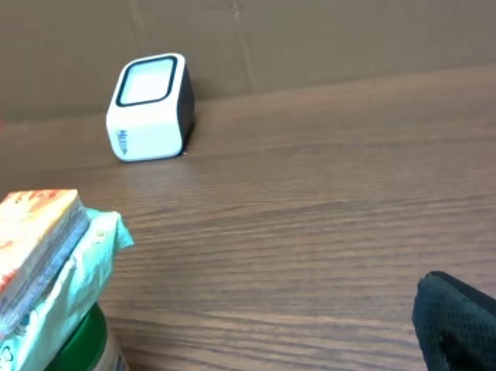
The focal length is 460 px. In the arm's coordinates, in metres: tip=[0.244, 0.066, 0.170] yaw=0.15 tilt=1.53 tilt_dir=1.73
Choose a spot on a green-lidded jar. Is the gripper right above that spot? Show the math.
Green-lidded jar: pixel (89, 360)
Where the gripper would land: below the picture
Offset right in the picture ≈ -0.087 m
Offset up in the picture ≈ 0.084 m
Picture right, in the arm's axes = (cos(yaw), sin(yaw)) = (cos(0.15), sin(0.15)) = (0.989, 0.149)
Picture up, in the arm's axes = (-sin(yaw), cos(yaw)) = (-0.149, 0.989)
Move = offset right · picture right + offset up · picture up = -0.087 · (0.989, 0.149) + 0.084 · (-0.149, 0.989) = (-0.099, 0.070) m
New position = tip + move = (0.244, 0.066) + (-0.099, 0.070) = (0.145, 0.136) m
Distance to move = √((-0.099)² + 0.070²) = 0.121 m
Lined up (within 0.02 m)? 0.121 ≥ 0.02, so no
